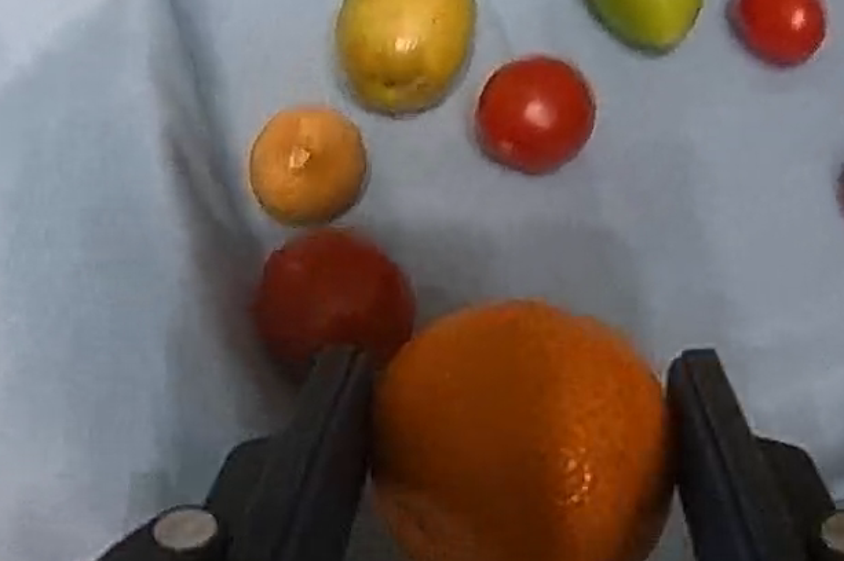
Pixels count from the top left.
1. Which is nearer to bumping into the bottom border of the picture: the orange at <523, 466> or the red tomato at <539, 107>?
the orange
2. For an observer way out past the orange at <523, 466> and the red tomato at <539, 107>, facing the camera, which would be the background object, the red tomato at <539, 107> or the orange at <523, 466>?
the orange
3. Flicking between left and right images of a stereo camera here, which would appear to jump less: the red tomato at <539, 107> or the orange at <523, 466>?
the red tomato
4. If the image is read out row by row starting from the top, is the orange at <523, 466> reached before the red tomato at <539, 107>?
no
